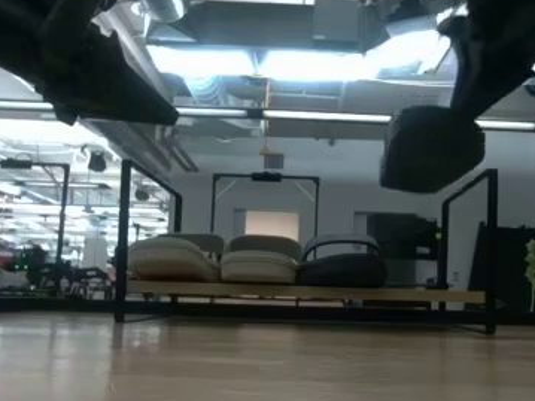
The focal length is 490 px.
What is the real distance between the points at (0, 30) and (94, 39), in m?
0.061
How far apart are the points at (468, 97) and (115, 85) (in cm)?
29.3
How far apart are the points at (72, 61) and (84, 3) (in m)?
0.037
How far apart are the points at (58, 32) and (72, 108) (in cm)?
18.1
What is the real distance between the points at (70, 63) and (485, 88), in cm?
32.2
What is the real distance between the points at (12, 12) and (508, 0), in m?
0.366
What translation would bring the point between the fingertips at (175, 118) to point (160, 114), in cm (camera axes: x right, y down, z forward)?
-0.9, 0.0, -1.3
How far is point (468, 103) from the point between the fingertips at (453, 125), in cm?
2.5
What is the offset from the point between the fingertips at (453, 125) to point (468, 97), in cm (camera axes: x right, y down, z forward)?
0.6, -1.9, -2.3
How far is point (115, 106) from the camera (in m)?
0.378
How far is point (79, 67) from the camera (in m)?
0.356
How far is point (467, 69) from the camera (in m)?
0.431
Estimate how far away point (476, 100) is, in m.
0.424
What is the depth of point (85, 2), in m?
0.301
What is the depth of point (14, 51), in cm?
34.7
